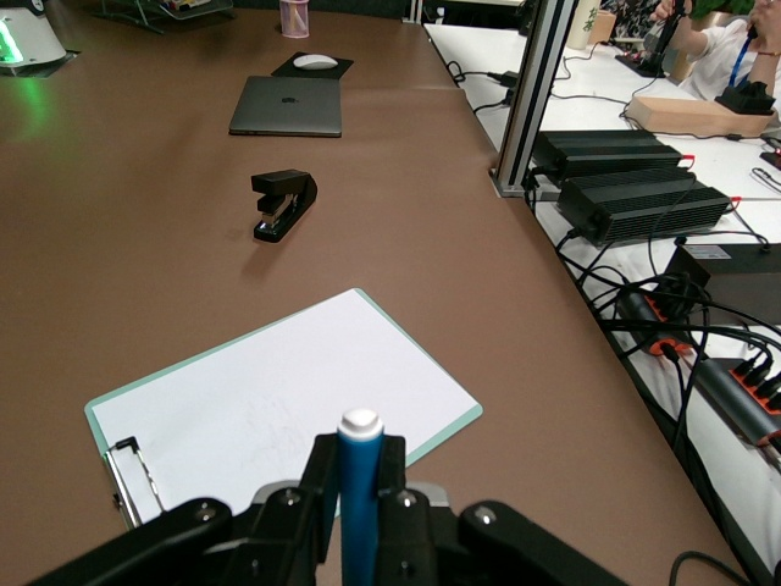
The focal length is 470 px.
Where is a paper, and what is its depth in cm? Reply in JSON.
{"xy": [226, 421], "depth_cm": 43.2}
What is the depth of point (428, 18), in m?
1.815
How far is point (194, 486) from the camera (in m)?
0.383
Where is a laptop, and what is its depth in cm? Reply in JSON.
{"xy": [277, 106], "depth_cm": 97.8}
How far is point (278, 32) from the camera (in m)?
1.460
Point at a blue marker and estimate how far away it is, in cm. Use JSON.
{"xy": [359, 432], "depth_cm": 14.3}
